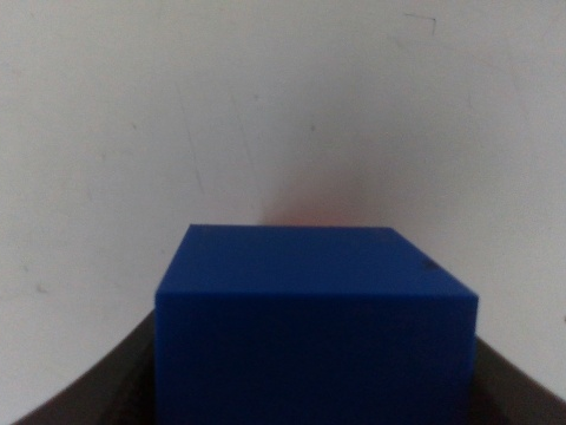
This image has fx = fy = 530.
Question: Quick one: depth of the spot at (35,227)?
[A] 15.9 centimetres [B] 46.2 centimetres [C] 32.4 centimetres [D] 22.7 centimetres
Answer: D

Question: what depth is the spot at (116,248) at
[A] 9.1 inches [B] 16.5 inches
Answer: A

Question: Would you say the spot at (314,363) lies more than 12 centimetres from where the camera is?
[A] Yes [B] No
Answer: B

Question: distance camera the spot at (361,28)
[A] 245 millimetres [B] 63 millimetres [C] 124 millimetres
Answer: A

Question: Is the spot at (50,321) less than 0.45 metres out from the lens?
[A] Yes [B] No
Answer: A

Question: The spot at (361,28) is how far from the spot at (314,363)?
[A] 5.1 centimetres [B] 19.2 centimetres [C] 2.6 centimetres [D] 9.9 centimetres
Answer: B

